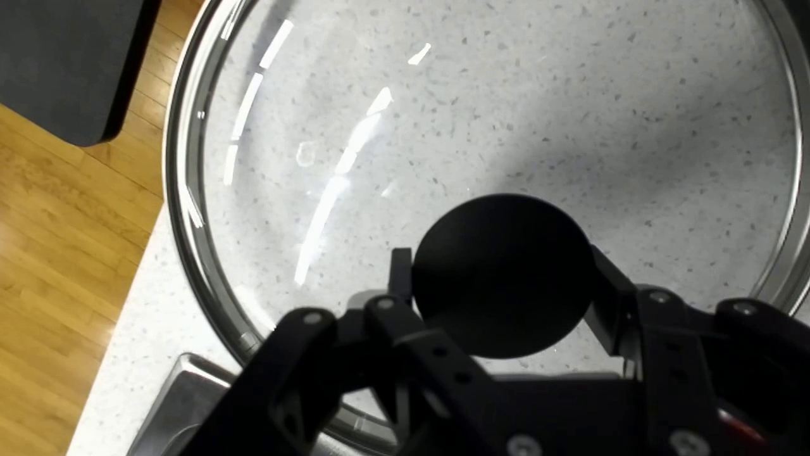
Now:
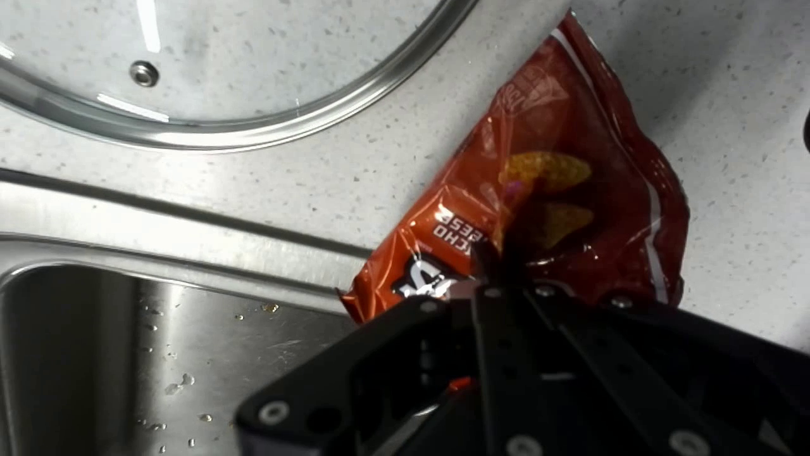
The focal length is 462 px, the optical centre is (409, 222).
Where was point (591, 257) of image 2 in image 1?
out of view
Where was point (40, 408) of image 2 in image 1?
out of view
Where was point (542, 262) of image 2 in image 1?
out of view
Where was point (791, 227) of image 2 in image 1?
out of view
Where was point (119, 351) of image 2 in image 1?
out of view
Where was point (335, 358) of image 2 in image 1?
on the gripper
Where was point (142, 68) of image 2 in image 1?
hidden
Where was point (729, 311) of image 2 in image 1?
out of view
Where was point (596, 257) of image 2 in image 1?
out of view
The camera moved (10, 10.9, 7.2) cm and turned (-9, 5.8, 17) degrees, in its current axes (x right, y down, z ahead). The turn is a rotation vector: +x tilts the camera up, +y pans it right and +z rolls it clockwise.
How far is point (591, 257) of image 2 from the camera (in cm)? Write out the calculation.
Match in image 1: out of view, so can't triangulate
Depth by eye ~ 14.9 cm
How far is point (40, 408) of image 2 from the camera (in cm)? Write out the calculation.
Match in image 1: out of view, so can't triangulate
Depth by eye ~ 32.9 cm
